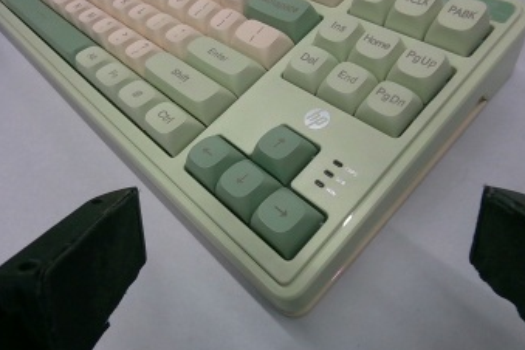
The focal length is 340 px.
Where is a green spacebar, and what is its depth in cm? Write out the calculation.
Position in the image: (59, 34)
Endpoints: (37, 32), (55, 13)
Size in the image = √((55 - 37)² + (32 - 13)²) = 26 px
Actual size ≈ 1.6 cm
Distance = focal length × actual size / size in the image = 340 × 1.6 / 26 = 20.9 cm
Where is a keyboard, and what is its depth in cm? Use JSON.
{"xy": [284, 101], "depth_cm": 13.8}
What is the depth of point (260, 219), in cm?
10.6
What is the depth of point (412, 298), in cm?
11.4
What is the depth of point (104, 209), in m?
0.075
